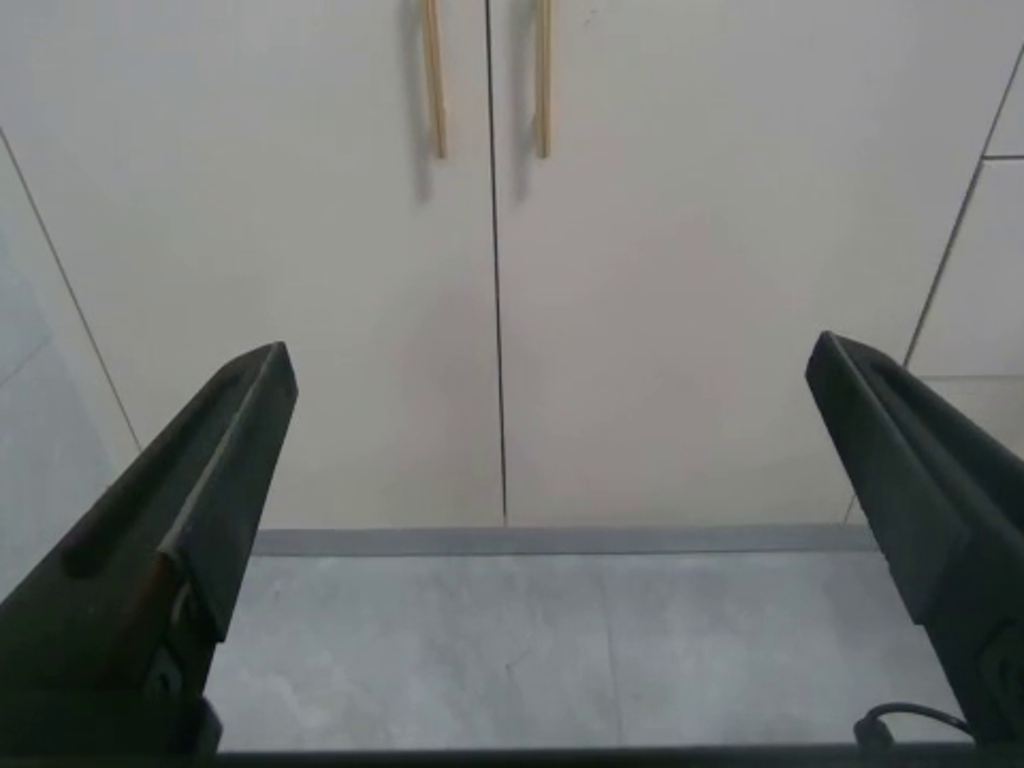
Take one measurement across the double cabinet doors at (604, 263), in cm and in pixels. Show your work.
Actual size ≈ 79.9 cm
Edges: (62, 263), (937, 263)
Size in the image = 937 − 62 = 875 px
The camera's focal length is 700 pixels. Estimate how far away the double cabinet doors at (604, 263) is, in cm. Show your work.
Distance = focal length × actual size ÷ size in the image = 700 × 79.9 ÷ 875 = 63.9 cm
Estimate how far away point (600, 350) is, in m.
0.693
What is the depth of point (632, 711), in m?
0.801
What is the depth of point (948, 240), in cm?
61.9
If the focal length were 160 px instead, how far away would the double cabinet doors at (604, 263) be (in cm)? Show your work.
Distance = focal length × actual size ÷ size in the image = 160 × 79.9 ÷ 875 = 14.6 cm
